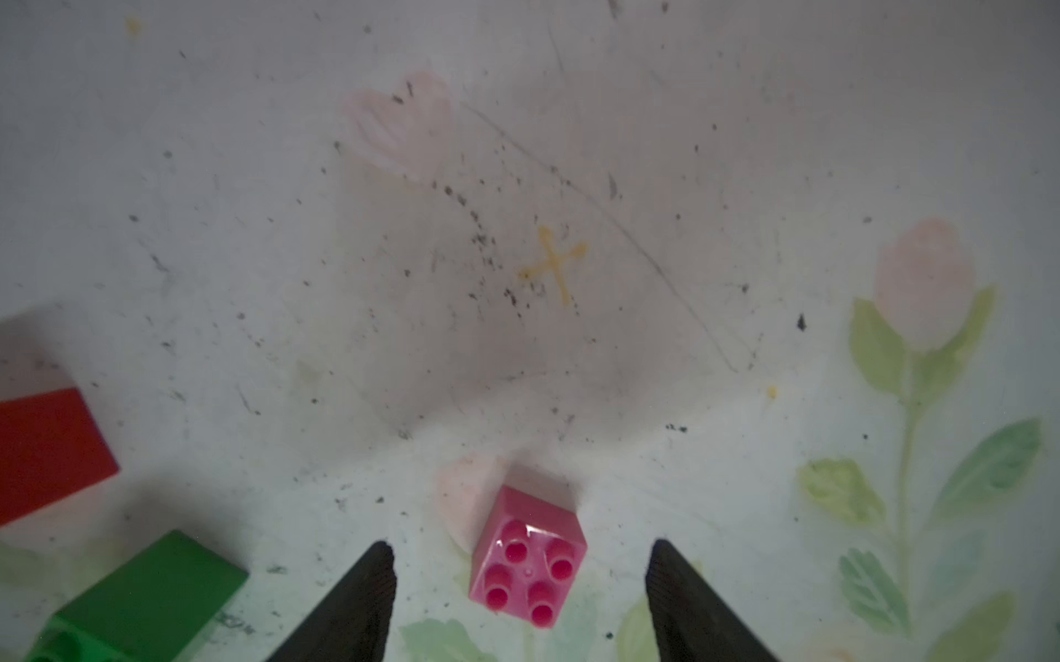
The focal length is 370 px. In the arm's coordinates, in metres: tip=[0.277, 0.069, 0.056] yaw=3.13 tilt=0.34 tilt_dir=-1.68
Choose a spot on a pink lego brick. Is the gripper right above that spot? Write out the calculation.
Pink lego brick: pixel (528, 558)
Going straight down, the gripper lands at: (518, 472)
Gap right in the picture ≈ 0.003 m
Gap up in the picture ≈ -0.020 m
Picture right, in the arm's axes = (cos(yaw), sin(yaw)) = (cos(3.13), sin(3.13)) = (-1.000, 0.012)
Picture up, in the arm's axes = (-sin(yaw), cos(yaw)) = (-0.012, -1.000)
Move = gap right · picture right + gap up · picture up = 0.003 · (-1.000, 0.012) + (-0.020) · (-0.012, -1.000) = (-0.003, 0.020) m
Target = tip + move = (0.277, 0.069) + (-0.003, 0.020) = (0.274, 0.089) m
Length of the move = √((-0.003)² + 0.020²) = 0.02022 m
Lined up (within 0.02 m)? 0.02022 ≥ 0.02, so no
